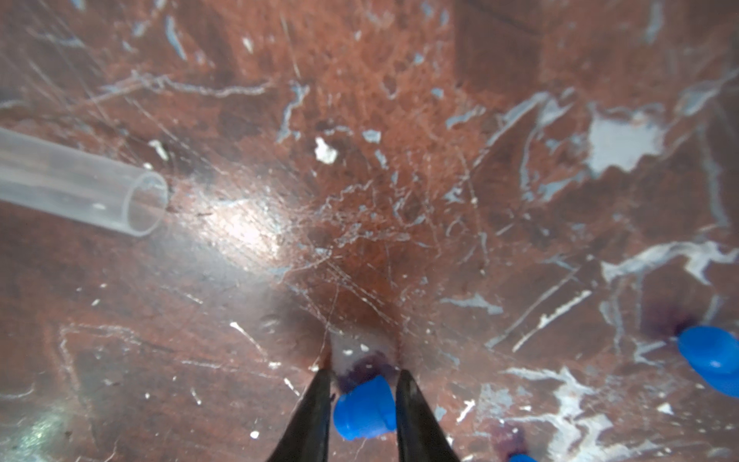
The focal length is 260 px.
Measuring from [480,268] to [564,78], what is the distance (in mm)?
50

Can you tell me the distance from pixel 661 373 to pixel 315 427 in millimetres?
135

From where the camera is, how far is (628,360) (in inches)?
3.92

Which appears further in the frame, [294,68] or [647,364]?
[647,364]

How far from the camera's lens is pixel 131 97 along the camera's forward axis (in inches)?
2.43

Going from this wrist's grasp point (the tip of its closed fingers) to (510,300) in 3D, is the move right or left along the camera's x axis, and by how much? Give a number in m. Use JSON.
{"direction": "right", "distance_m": 0.050}

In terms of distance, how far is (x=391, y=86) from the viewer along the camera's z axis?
0.203ft

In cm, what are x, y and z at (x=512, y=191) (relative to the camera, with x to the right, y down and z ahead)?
(4.2, -1.1, 7.3)

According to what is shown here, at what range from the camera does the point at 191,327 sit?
0.088 metres

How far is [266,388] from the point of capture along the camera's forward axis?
0.329ft

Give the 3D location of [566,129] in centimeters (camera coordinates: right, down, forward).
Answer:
(5.3, -2.5, 6.7)

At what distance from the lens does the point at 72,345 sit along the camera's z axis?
0.296 feet

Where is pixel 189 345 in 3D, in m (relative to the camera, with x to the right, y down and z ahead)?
(-0.060, 0.037, 0.091)

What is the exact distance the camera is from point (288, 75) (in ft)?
0.199

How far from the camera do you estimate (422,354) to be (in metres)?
0.095

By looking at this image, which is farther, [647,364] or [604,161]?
[647,364]

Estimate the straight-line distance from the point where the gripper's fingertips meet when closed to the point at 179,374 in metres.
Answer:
0.068

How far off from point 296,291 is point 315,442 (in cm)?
3.8

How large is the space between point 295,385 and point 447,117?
100 millimetres

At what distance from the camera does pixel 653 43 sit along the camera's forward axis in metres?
0.060

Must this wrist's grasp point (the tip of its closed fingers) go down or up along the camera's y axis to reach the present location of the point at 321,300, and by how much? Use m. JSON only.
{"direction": "up", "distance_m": 0.030}

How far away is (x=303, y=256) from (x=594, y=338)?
108 mm

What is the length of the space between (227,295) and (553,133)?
0.339 ft

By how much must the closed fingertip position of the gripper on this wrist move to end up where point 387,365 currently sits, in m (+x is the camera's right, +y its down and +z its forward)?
(0.009, -0.005, 0.002)

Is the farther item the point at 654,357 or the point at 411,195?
the point at 654,357
